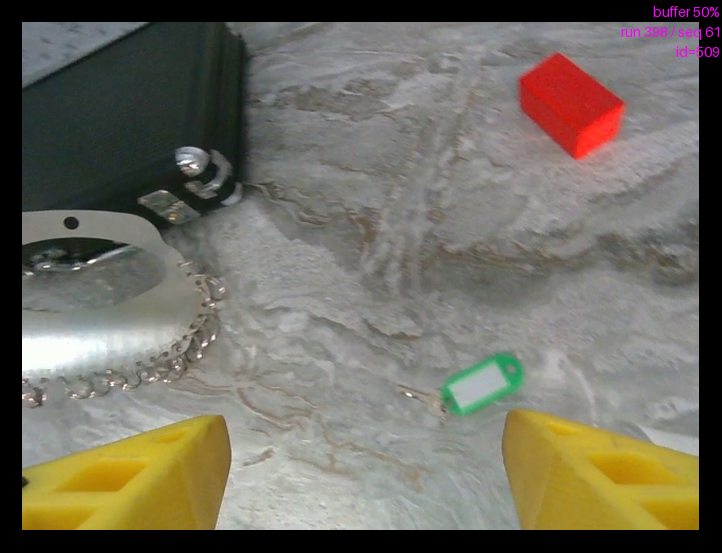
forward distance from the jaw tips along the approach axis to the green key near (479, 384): 4.6 inches.
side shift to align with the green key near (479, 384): 2.6 inches right.
